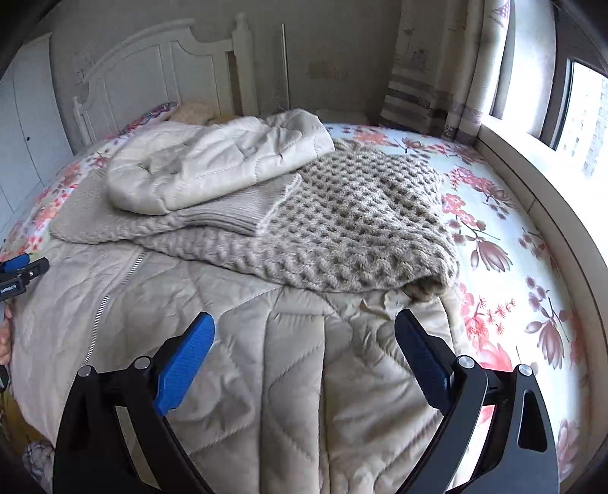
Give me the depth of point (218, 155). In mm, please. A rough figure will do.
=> 194 millimeters
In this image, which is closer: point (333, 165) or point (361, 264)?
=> point (361, 264)
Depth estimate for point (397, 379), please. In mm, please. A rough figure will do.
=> 103 millimeters
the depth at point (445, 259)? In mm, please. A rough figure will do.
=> 128 millimeters
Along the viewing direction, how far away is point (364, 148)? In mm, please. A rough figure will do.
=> 275 millimeters
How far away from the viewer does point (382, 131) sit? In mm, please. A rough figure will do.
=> 403 millimeters
